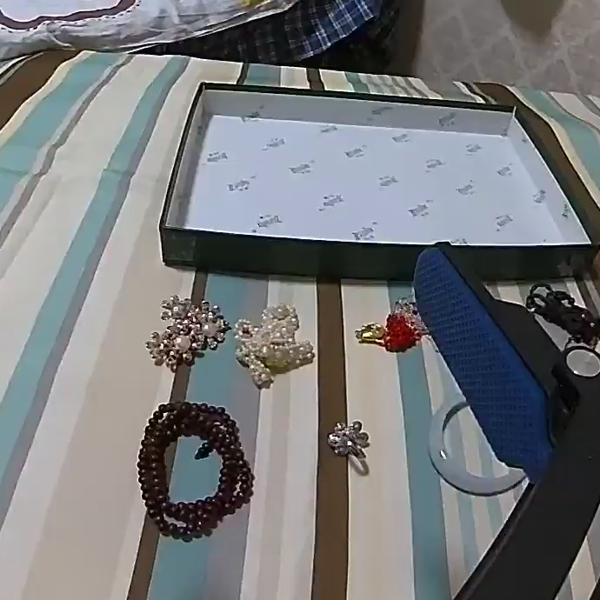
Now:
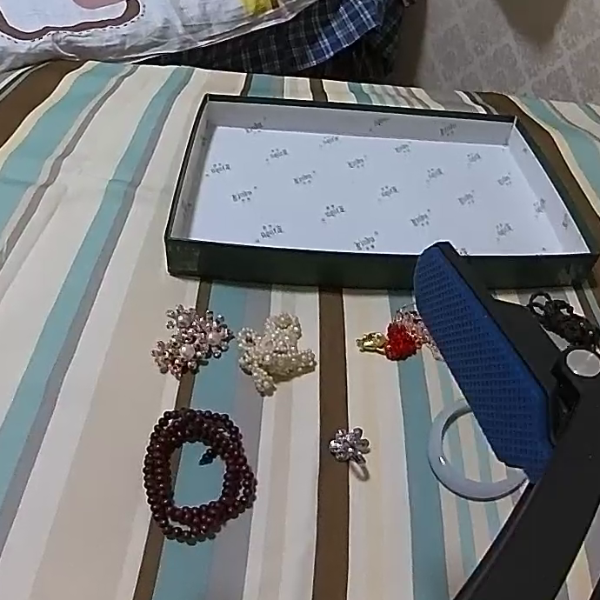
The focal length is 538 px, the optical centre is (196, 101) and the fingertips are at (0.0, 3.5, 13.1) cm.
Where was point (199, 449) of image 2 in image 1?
[195, 443]
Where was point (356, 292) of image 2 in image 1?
[355, 283]
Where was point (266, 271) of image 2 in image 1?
[263, 261]
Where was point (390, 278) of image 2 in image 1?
[390, 268]
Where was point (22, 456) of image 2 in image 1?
[14, 452]
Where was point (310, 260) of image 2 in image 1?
[309, 250]
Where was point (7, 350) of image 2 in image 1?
out of view
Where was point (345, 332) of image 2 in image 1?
[344, 323]
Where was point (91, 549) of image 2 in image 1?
[84, 546]
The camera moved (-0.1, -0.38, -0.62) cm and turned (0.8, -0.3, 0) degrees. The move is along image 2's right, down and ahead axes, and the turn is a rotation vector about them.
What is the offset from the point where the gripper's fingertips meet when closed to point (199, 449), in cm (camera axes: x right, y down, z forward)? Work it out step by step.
In image 1: (195, 443)
Lens distortion: too large to triangulate
Depth by eye ~ 24.5 cm
Right of the camera ~ 0.2 cm
Down from the camera ~ 18.7 cm
Offset = (right, down, depth) - fingertips = (0.2, 18.7, 24.5) - (0.0, 3.5, 13.1) = (0.2, 15.2, 11.4) cm
Would the fingertips close on that exact spot? no
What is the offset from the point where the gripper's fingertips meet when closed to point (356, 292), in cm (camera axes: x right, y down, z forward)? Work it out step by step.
In image 1: (355, 283)
Lens distortion: too large to triangulate
Depth by eye ~ 34.6 cm
Right of the camera ~ 11.2 cm
Down from the camera ~ 13.3 cm
Offset = (right, down, depth) - fingertips = (11.2, 13.3, 34.6) - (0.0, 3.5, 13.1) = (11.2, 9.8, 21.5) cm
Would the fingertips close on that exact spot? no
